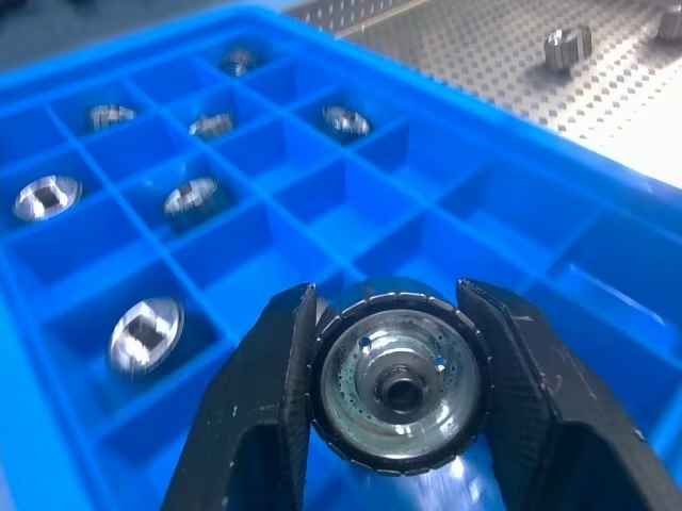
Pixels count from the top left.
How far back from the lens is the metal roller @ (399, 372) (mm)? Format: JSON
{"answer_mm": 77}
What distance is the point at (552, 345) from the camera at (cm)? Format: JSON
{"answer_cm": 6.6}
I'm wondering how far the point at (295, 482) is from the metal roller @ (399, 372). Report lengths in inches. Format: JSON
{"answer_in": 1.0}
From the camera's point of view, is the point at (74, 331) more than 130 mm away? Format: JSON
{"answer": true}
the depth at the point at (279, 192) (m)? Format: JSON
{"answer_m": 0.207}
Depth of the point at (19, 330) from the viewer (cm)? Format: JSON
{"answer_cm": 13.3}
